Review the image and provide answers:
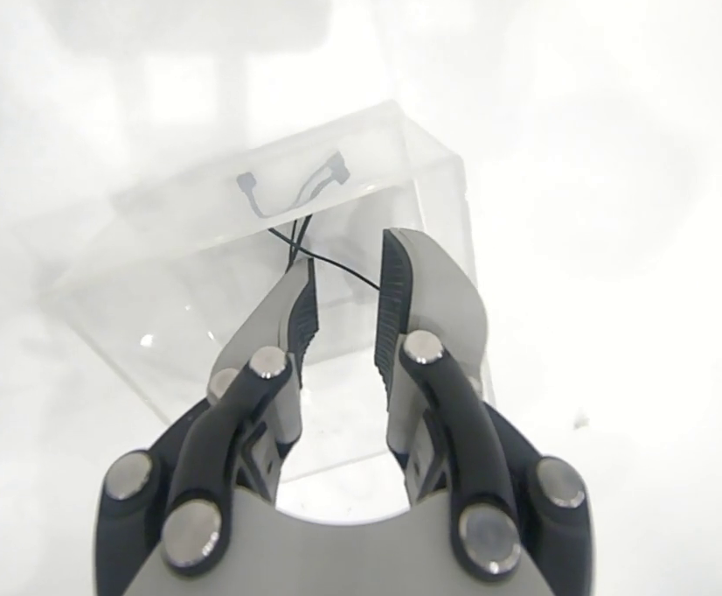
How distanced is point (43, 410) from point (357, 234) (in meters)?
0.14

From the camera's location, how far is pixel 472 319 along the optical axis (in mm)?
95

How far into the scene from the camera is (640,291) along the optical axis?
0.556 ft

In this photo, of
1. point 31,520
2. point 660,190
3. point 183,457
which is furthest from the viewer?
point 31,520

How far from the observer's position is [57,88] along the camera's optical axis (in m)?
0.09

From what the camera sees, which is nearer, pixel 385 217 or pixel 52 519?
pixel 385 217

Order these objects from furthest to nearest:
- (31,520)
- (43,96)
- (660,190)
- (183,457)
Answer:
(31,520) → (660,190) → (43,96) → (183,457)

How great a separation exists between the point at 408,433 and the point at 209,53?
0.335 ft

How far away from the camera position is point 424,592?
0.189 ft

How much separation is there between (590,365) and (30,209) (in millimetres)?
230

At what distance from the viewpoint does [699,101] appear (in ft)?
0.40

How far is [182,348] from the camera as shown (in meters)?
0.15

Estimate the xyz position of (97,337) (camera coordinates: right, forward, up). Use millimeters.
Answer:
(-95, 138, -13)

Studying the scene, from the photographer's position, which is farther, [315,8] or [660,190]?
[660,190]

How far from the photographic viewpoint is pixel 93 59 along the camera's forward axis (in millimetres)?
87

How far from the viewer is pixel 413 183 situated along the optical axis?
12.2 cm

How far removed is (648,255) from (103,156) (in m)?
0.19

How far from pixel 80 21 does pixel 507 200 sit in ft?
0.42

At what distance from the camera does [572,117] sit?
118mm

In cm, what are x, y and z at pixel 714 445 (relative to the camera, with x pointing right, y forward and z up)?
(21.4, 25.8, -8.6)

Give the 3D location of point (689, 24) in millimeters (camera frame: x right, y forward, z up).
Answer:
(93, 107, 78)

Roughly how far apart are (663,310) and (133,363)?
22.3 centimetres

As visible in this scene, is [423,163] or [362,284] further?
[362,284]
